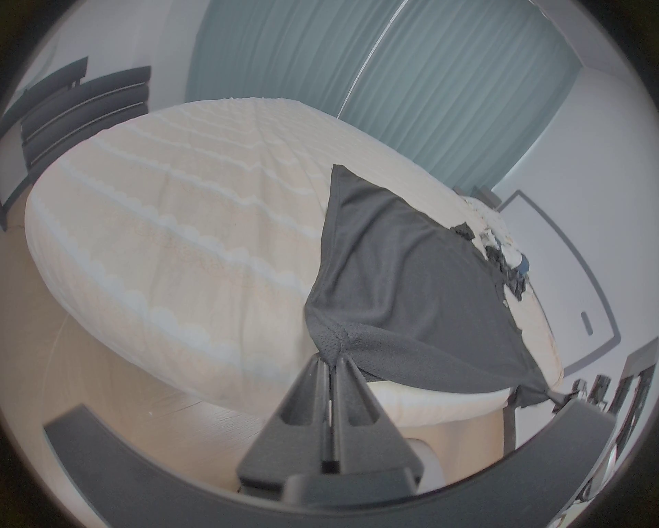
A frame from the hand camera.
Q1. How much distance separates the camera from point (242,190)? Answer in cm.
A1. About 20.1 centimeters

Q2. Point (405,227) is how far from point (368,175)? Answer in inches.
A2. About 8.3 inches

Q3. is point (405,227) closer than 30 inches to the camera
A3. Yes

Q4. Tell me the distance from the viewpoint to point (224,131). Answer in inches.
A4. About 11.4 inches

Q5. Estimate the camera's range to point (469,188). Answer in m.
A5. About 1.545 meters

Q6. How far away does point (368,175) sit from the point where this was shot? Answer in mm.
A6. About 437 millimeters

